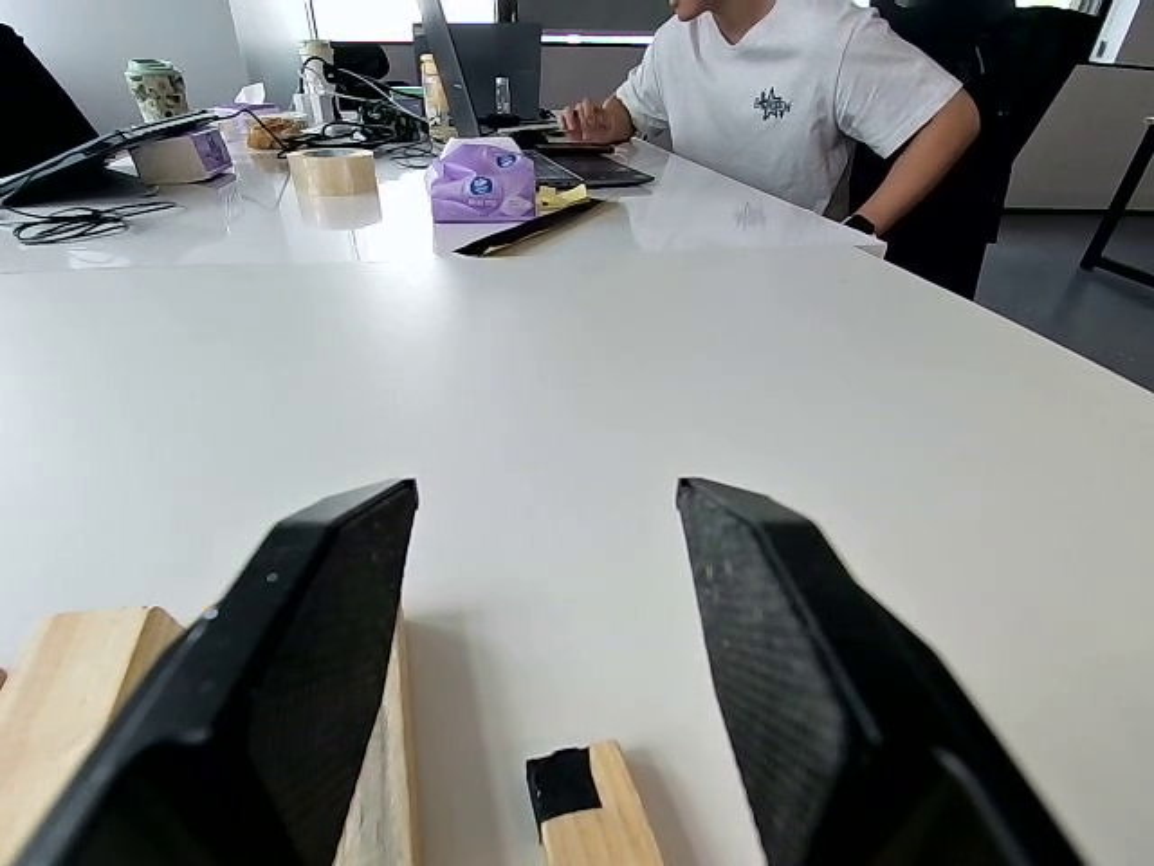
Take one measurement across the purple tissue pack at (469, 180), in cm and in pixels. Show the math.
Physical span ≈ 11.5 cm
Opposite edges: (426, 180), (534, 180)
Apparent span = 534 - 426 = 108 px
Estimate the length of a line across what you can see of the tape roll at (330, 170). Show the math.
Physical span ≈ 10.2 cm
Opposite edges: (293, 174), (374, 170)
Apparent span = √((374 - 293)² + (174 - 170)²) = 81 px
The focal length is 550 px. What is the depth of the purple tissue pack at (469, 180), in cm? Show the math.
Depth = focal length × physical span / apparent span = 550 × 11.5 / 108 = 58.6 cm
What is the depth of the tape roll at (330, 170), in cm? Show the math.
Depth = focal length × physical span / apparent span = 550 × 10.2 / 81 = 69.3 cm
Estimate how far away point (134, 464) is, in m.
0.25
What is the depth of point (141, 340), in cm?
35.1
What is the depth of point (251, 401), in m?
0.29
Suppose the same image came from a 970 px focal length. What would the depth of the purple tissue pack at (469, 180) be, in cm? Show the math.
Depth = focal length × physical span / apparent span = 970 × 11.5 / 108 = 103.3 cm
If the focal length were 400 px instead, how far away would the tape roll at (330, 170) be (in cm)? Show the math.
Depth = focal length × physical span / apparent span = 400 × 10.2 / 81 = 50.4 cm
